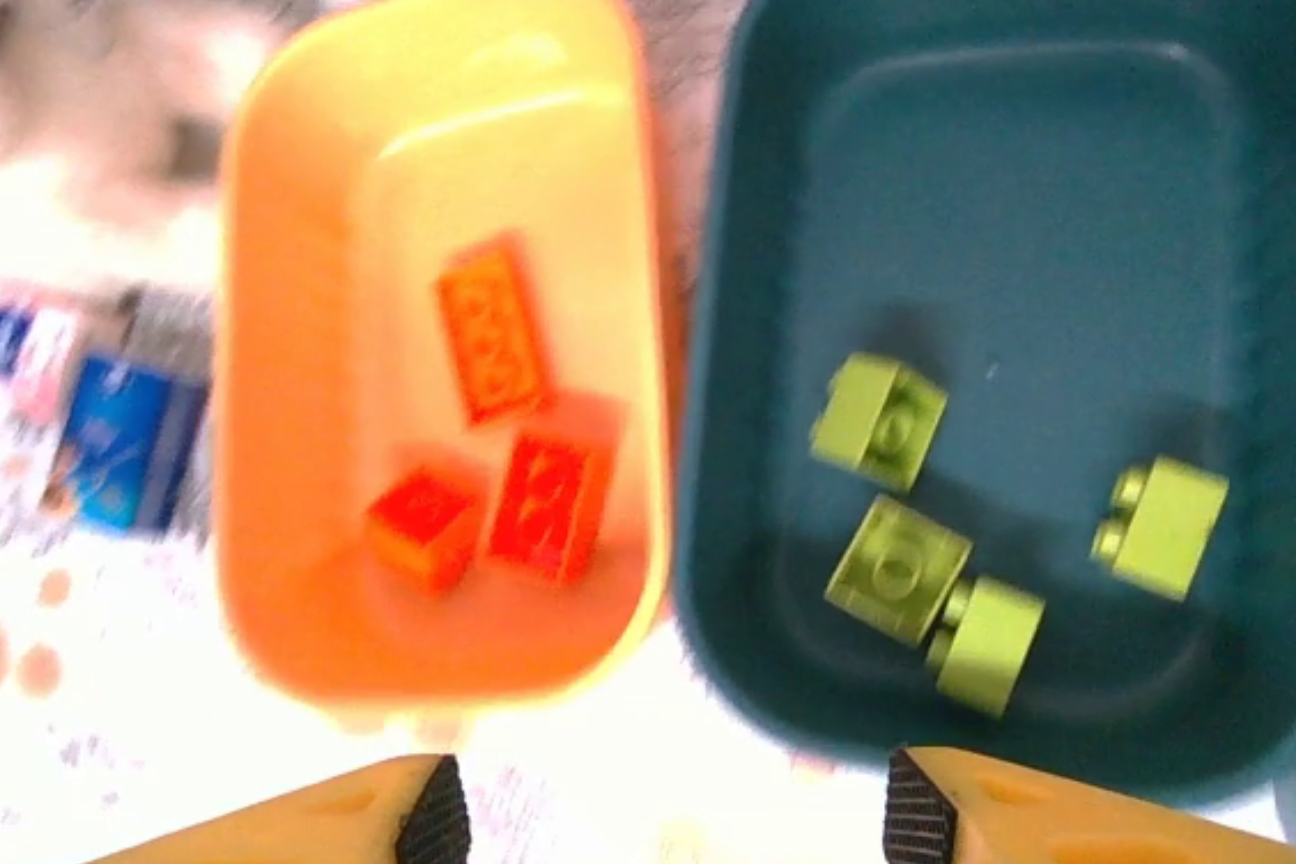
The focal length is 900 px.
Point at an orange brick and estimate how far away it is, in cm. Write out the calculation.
Position in the image: (483, 302)
Edge pixels: (472, 253), (510, 412)
Span in pixels = √((510 - 472)² + (412 - 253)²) = 163 px
True span ≈ 6.3 cm
Depth = focal length · true span / span in pixels = 900 · 6.3 / 163 = 34.8 cm
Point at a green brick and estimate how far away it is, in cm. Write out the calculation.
Position in the image: (901, 561)
Edge pixels: (869, 624), (927, 517)
Span in pixels = √((927 - 869)² + (624 - 517)²) = 122 px
True span ≈ 3.7 cm
Depth = focal length · true span / span in pixels = 900 · 3.7 / 122 = 27.3 cm
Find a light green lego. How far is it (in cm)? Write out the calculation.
Position in the image: (1152, 538)
Edge pixels: (1134, 582), (1182, 462)
Span in pixels = √((1182 - 1134)² + (582 - 462)²) = 129 px
True span ≈ 3.5 cm
Depth = focal length · true span / span in pixels = 900 · 3.5 / 129 = 24.4 cm
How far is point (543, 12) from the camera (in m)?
0.313
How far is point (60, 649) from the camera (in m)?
0.411
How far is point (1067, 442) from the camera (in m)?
0.281
